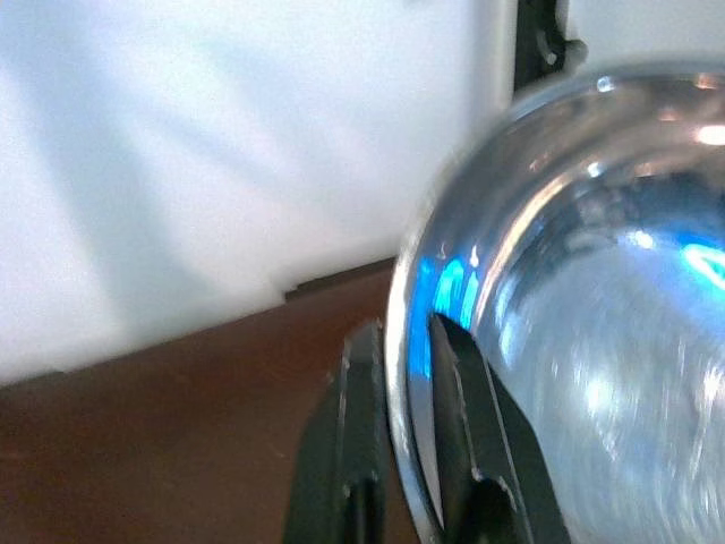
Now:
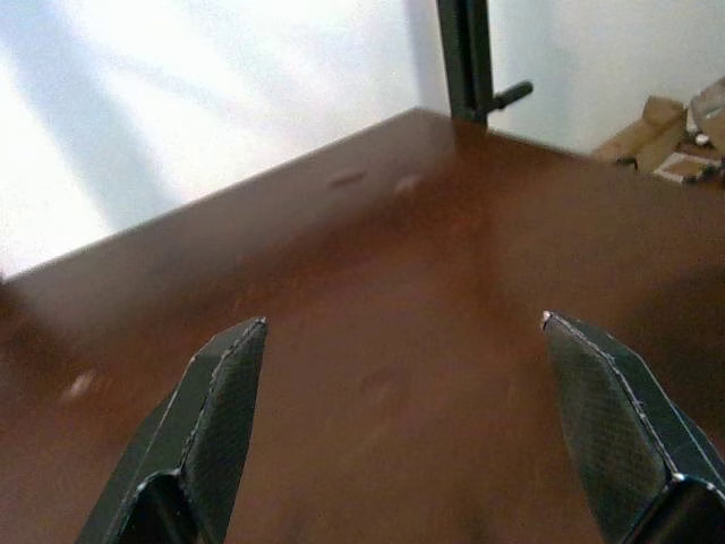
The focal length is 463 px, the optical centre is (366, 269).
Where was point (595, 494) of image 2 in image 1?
on the gripper
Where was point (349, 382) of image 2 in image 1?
out of view
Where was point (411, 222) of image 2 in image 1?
hidden
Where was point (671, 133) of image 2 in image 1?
out of view
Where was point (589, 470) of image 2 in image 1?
on the gripper
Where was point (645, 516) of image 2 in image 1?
on the gripper
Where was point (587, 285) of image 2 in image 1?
out of view
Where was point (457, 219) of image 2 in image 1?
hidden
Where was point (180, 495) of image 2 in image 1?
on the gripper
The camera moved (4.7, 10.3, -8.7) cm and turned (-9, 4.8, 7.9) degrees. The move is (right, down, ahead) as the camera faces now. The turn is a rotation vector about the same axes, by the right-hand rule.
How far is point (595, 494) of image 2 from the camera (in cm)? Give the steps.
Same point in image 1: it moves with the camera, so can't triangulate
Depth ≈ 8.3 cm
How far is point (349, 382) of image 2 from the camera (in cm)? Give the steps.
Same point in image 1: out of view, so can't triangulate
Depth ≈ 26.9 cm
